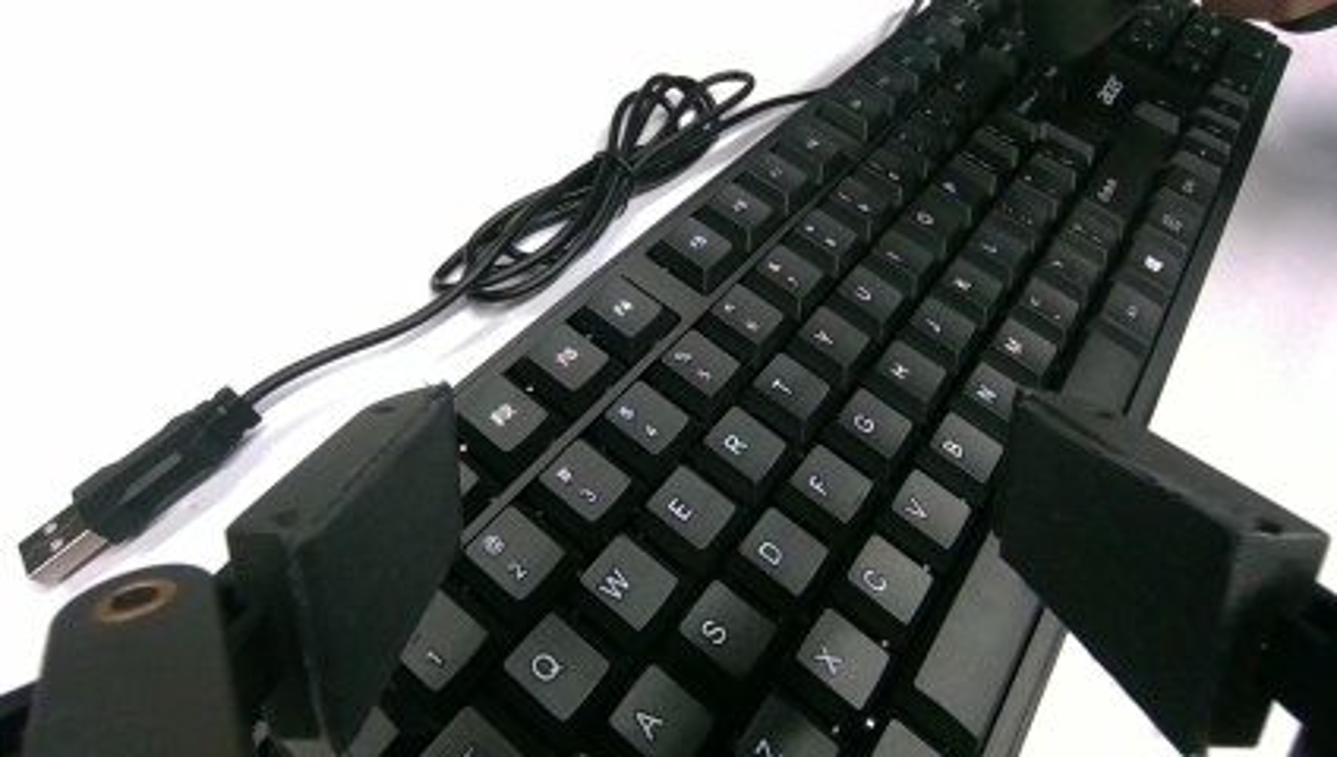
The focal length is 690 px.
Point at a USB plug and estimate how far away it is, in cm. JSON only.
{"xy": [127, 493], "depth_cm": 13.2}
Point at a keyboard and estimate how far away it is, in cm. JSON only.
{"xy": [729, 591], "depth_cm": 12.7}
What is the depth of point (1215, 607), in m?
0.06
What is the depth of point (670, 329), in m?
0.16
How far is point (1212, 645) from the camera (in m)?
0.06
